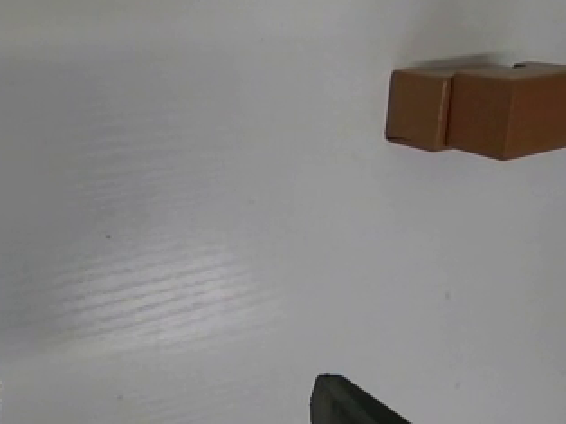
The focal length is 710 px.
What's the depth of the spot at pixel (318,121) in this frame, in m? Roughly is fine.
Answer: About 0.30 m.
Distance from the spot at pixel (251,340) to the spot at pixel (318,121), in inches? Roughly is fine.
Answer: About 4 in.
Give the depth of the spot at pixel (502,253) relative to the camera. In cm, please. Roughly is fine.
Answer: About 40 cm.
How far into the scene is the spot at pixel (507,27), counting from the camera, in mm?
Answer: About 353 mm.
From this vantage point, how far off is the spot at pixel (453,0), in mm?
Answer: About 330 mm.
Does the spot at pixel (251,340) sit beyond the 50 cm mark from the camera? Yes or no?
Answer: No.
